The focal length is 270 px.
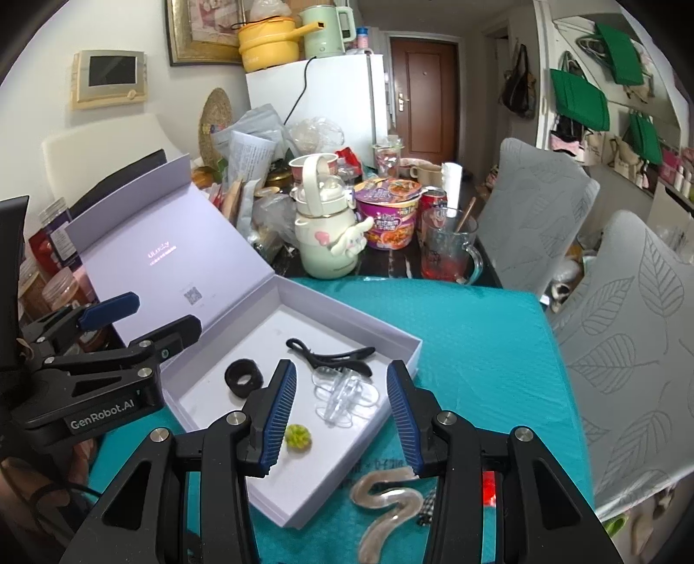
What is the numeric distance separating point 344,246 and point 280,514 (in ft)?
1.12

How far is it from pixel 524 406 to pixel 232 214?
518 mm

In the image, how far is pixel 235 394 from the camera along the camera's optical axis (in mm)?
277

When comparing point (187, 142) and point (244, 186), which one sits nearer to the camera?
point (244, 186)

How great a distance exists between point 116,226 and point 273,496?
406 millimetres

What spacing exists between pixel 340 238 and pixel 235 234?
0.502ft

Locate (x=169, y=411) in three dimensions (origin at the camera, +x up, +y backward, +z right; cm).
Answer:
(-14.9, -27.1, -22.2)

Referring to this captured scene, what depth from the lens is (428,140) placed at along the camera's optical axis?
3212 mm

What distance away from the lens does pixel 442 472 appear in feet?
0.20

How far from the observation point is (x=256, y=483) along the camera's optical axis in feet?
0.69

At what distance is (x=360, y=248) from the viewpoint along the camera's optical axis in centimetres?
40.3

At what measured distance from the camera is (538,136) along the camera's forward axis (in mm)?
1128

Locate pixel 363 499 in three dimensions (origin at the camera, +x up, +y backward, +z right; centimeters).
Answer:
(-16.3, -16.9, 1.8)

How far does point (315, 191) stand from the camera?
33.4cm

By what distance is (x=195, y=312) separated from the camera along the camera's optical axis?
29.4 cm

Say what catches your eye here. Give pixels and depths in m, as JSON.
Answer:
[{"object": "teal cloth", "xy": [477, 330], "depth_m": 0.318}, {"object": "beige wavy clip", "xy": [398, 497], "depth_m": 0.168}]

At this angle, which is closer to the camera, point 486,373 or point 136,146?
point 486,373

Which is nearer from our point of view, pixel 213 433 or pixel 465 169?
pixel 213 433
